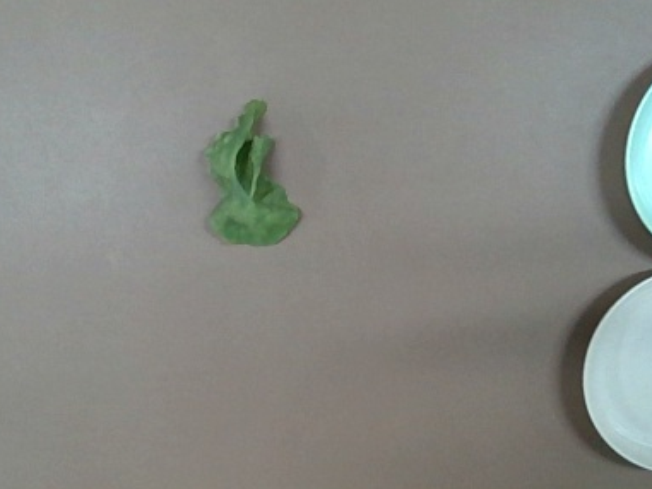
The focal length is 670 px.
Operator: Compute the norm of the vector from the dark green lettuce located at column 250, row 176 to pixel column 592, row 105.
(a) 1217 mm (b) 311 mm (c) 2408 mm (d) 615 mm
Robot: b
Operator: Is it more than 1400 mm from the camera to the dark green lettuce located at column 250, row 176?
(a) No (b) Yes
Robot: a
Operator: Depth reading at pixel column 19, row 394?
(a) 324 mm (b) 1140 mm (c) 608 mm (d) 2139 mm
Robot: c
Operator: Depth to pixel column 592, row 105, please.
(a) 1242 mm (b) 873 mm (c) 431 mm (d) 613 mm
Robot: d
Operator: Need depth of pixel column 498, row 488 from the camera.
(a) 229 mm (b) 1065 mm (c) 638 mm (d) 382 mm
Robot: c
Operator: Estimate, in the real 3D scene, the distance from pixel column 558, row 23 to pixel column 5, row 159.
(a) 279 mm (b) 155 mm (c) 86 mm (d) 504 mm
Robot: d
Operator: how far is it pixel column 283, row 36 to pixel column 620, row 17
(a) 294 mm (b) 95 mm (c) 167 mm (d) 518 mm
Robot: a
